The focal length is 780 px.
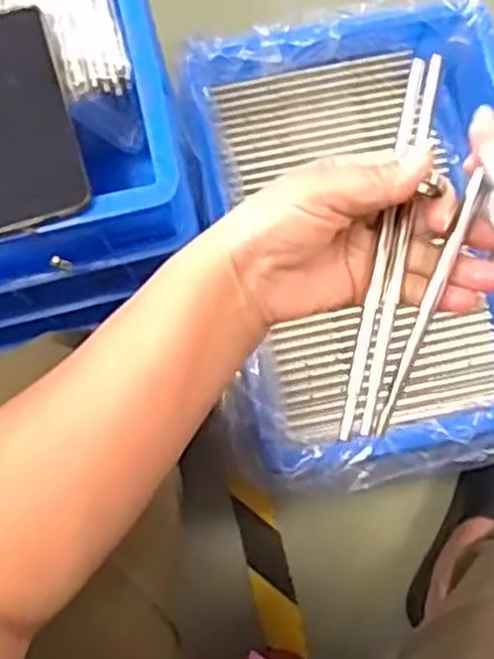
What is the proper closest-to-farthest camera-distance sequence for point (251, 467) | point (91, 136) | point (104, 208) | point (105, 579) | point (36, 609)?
point (36, 609)
point (105, 579)
point (104, 208)
point (91, 136)
point (251, 467)

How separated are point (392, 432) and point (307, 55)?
0.37 meters

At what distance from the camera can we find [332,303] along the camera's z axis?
0.41 m

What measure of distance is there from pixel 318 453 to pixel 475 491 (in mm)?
248

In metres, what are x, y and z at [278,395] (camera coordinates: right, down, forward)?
(0.028, 0.058, 0.697)

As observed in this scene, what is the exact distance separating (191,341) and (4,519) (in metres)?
0.11

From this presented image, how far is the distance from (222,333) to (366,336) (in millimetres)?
78

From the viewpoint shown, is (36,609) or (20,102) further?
(20,102)

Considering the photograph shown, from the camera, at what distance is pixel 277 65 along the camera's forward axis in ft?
2.44

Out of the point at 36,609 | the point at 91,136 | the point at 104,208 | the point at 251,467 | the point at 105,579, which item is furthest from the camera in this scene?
the point at 251,467

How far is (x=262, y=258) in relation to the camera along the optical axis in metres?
0.38

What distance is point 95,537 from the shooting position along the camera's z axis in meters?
0.37

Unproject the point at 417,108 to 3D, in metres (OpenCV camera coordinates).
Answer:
(0.095, -0.123, 0.424)

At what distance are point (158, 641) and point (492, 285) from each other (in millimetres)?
297

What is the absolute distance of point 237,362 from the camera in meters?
0.40

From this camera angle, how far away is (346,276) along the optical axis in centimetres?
41.6

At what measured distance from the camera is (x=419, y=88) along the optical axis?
0.42 m

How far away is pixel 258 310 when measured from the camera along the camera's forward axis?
0.39m

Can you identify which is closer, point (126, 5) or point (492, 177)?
point (492, 177)

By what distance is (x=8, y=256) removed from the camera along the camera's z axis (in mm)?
540

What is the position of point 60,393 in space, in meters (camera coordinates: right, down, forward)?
(-0.088, 0.030, 0.370)

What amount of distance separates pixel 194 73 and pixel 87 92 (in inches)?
8.69

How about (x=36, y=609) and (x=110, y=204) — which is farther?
(x=110, y=204)
